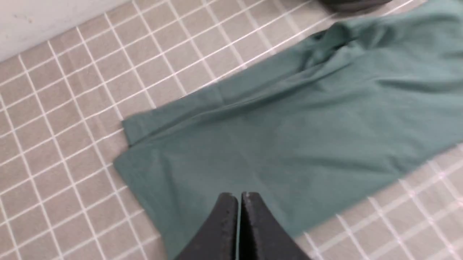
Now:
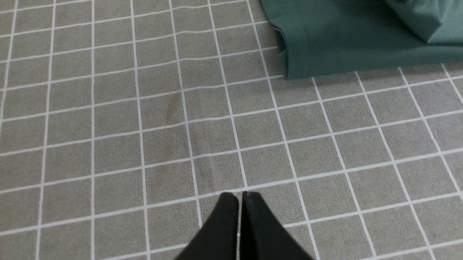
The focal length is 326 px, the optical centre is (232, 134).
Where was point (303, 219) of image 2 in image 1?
out of view
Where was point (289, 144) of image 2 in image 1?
out of view
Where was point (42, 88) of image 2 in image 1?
out of view
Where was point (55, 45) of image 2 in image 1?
out of view
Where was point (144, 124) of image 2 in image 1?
out of view
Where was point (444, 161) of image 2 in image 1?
out of view
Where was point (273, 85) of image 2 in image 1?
out of view
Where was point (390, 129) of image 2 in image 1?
out of view
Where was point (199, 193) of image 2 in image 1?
out of view
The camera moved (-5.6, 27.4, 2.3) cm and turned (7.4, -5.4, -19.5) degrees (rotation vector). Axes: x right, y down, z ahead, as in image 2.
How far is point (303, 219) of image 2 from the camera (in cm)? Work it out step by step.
In image 1: out of view, so can't triangulate
Depth by eye ≈ 29.5 cm
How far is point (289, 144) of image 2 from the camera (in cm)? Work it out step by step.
In image 1: out of view, so can't triangulate
Depth by eye ≈ 32.6 cm
